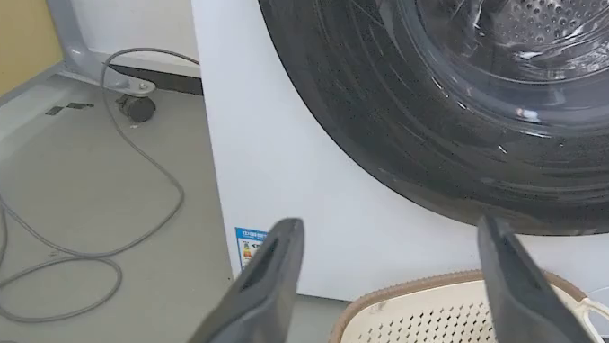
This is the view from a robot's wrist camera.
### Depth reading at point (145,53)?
108.8 centimeters

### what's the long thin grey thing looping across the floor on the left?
a cable or cord

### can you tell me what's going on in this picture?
a gripper is held in front of a white front-loading washing machine, with a cream basket below it and a grey cord lying on the floor to the left.

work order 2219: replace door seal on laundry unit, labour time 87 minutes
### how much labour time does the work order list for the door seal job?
the work order lists 87 minutes of labour.

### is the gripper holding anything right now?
nothing, its fingers are open and empty

